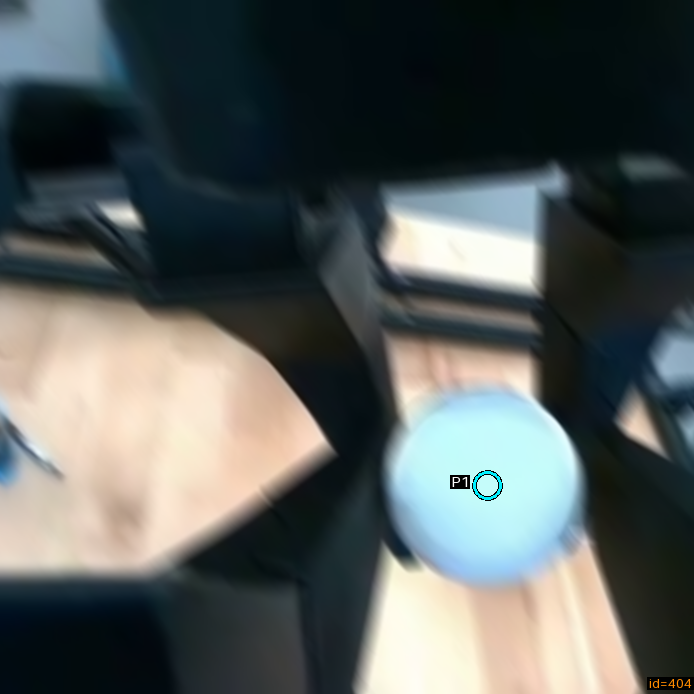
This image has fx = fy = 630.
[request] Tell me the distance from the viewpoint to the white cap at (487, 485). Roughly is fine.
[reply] 9 centimetres
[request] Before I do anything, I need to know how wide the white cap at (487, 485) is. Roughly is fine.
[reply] 3 centimetres
